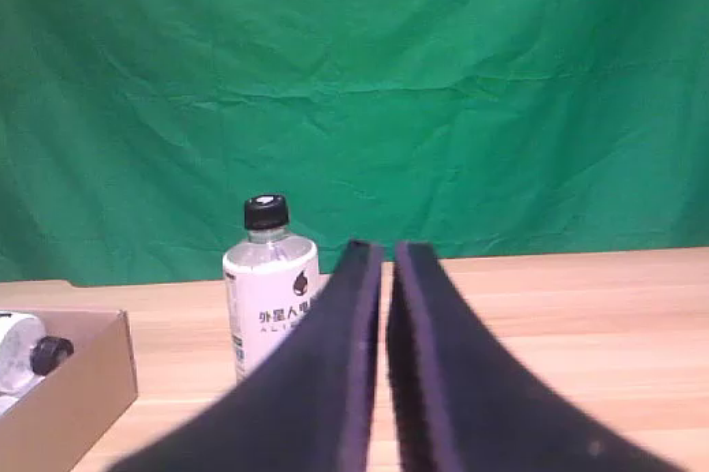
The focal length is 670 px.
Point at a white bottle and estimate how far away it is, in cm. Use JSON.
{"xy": [269, 285], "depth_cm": 44.7}
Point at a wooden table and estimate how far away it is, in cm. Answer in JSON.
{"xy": [635, 345], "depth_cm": 61.2}
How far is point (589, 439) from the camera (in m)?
0.06
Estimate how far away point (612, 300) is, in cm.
70.1
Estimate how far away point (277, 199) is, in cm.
46.3
